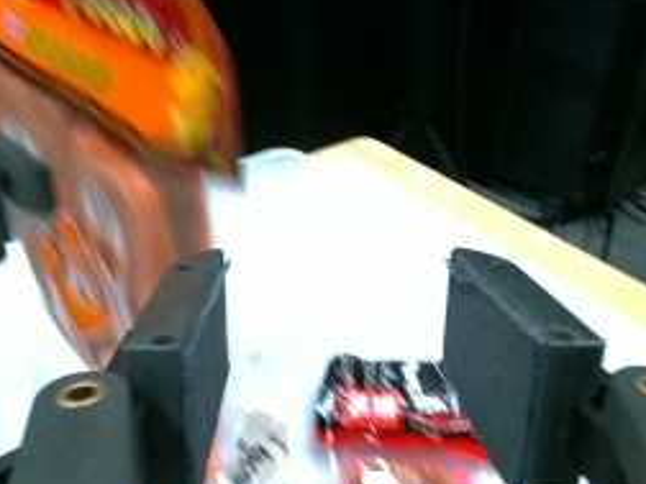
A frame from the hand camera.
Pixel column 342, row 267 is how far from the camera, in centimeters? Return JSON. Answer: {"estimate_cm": 51.4}
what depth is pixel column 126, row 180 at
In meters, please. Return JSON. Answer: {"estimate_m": 0.180}
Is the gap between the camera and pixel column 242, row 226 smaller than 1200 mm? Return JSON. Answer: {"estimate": true}
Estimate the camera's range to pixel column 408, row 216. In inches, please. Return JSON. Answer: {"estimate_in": 23.0}
